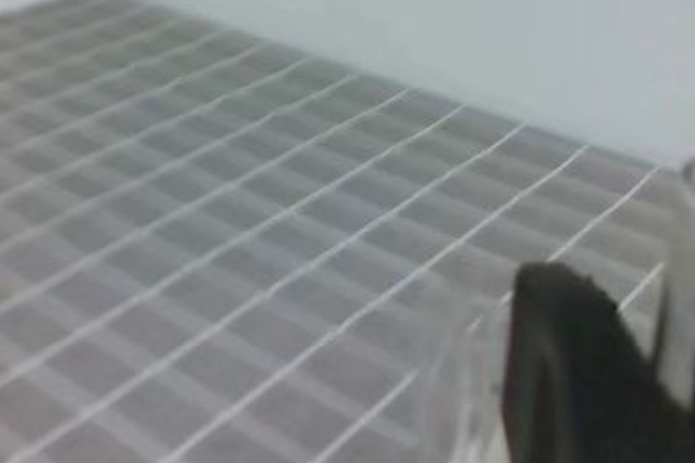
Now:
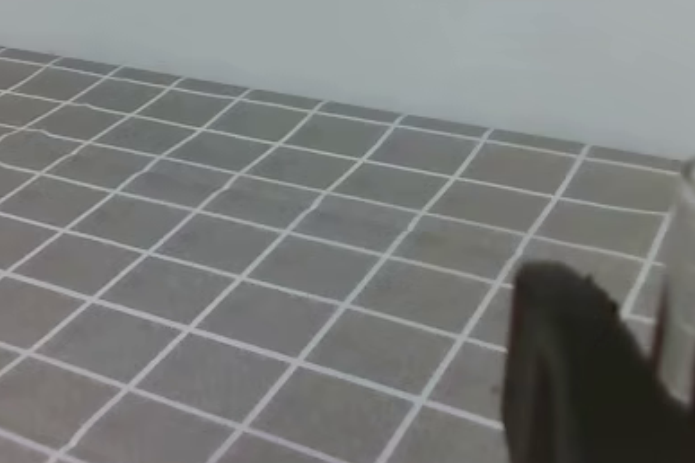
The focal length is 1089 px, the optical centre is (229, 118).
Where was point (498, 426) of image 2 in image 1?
hidden
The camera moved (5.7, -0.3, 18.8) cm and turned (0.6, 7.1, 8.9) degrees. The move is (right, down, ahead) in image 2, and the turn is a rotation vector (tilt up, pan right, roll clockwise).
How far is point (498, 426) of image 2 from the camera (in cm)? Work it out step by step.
Same point in image 1: hidden, so can't triangulate
Depth by eye ≈ 35.4 cm
